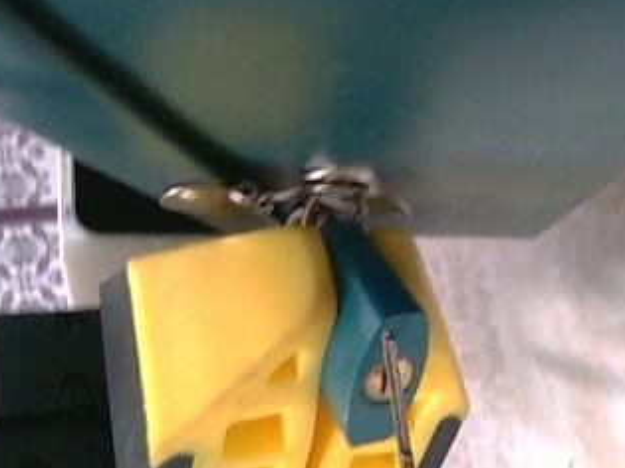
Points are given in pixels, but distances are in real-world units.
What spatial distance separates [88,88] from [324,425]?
0.220 feet

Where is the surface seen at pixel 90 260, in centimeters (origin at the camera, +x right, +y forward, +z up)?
(-5.2, 19.5, -0.6)

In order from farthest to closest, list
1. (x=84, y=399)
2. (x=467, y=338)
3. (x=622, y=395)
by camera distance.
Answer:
(x=467, y=338) → (x=622, y=395) → (x=84, y=399)

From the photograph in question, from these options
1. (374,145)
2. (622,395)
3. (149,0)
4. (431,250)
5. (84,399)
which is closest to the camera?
(149,0)

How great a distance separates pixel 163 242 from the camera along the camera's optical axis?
0.20 meters

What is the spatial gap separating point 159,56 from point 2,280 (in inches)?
29.25

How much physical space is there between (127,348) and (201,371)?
22 mm

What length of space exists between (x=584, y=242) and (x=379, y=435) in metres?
0.13

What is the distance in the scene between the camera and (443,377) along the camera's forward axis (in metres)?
0.13

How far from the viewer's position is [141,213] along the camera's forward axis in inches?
7.59

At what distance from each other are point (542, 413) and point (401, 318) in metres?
0.22

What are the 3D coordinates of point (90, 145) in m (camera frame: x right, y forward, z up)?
(-0.027, 0.100, 0.011)

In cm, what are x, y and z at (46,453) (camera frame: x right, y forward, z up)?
(-5.3, 16.5, -4.4)

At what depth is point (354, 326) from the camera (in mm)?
109

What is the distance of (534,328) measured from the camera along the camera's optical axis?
28.9 cm

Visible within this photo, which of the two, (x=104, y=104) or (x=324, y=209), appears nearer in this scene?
(x=104, y=104)

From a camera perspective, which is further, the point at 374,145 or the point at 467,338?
the point at 467,338

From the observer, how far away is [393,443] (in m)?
0.13

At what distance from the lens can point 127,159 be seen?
10.7cm

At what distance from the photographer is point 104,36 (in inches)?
2.76

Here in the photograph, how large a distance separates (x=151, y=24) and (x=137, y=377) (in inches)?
2.76

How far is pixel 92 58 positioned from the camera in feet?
0.24
